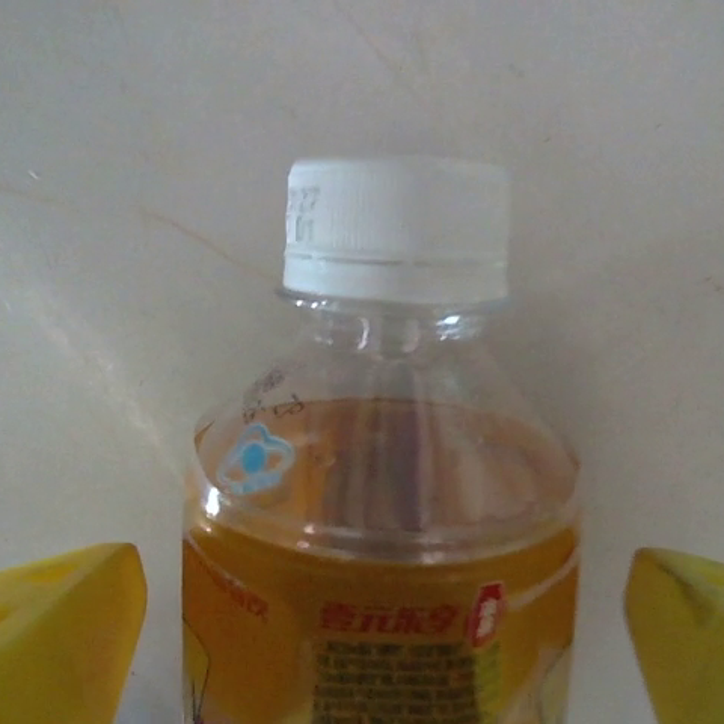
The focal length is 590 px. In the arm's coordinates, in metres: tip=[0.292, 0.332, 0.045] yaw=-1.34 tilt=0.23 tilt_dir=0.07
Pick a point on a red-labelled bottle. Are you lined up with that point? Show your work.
Red-labelled bottle: at (382, 500)
Going straight down, the gripper lands at: (387, 573)
Gap right in the image ≈ -0.002 m
Gap up in the image ≈ 0.021 m
Image right, in the arm's axes = (cos(yaw), sin(yaw)) = (cos(-1.34), sin(-1.34)) = (0.229, -0.973)
Image up, in the arm's axes = (-sin(yaw), cos(yaw)) = (0.973, 0.229)
Move = gap right × image right + gap up × image up = -0.002 × (0.229, -0.973) + 0.021 × (0.973, 0.229) = (0.020, 0.007) m
Target = tip + move = (0.292, 0.332) + (0.020, 0.007) = (0.312, 0.339) m
Distance to move = √(0.020² + 0.007²) = 0.021 m
Lined up (within 0.02 m)? 0.021 ≥ 0.02, so no
